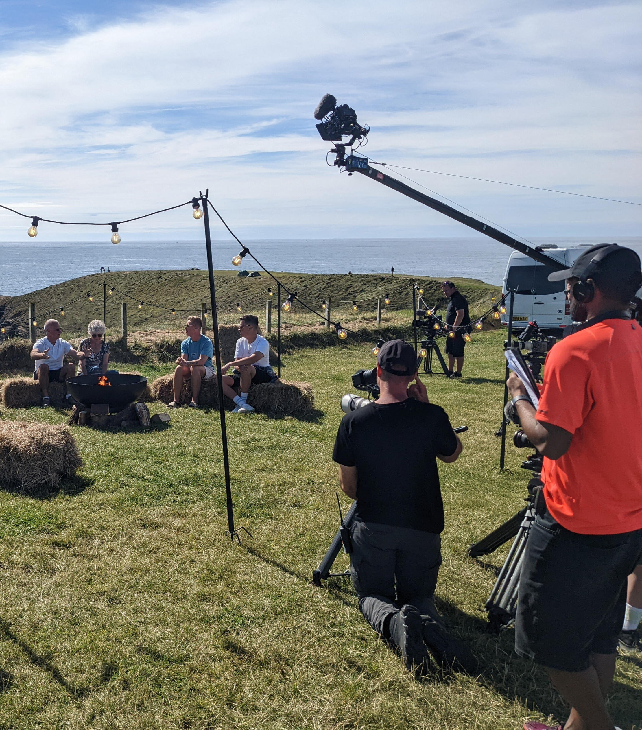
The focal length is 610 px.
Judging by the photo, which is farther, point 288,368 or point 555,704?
point 288,368

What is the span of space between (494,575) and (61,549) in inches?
126

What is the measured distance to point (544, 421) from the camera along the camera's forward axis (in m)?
2.31

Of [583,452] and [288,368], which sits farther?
[288,368]

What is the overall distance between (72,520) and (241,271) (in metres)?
59.2

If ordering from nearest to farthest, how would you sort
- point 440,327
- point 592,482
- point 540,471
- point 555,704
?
point 592,482, point 555,704, point 540,471, point 440,327

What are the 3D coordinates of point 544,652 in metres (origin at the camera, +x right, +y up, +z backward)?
(0.88, -1.13, -2.39)

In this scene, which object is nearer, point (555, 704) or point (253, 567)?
point (555, 704)

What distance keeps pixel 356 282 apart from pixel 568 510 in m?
39.8

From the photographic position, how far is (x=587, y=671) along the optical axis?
7.85ft

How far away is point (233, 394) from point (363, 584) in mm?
6133

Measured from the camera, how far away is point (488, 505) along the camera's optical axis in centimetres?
560

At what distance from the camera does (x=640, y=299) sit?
13.6ft

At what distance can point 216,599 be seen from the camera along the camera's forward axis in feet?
13.0

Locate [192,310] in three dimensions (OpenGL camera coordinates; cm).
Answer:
(-905, 385, -4319)

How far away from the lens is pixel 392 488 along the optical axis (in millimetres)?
3426

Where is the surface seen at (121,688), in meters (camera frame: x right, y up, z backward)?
(-1.01, -1.63, -3.09)

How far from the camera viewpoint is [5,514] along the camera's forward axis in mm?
5199

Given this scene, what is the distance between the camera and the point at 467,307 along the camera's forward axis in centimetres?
1249

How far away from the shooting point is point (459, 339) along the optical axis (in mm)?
12219

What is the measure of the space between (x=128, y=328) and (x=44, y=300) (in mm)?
35291

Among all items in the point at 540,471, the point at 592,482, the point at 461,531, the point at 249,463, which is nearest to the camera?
the point at 592,482

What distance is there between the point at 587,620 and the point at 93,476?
515 cm
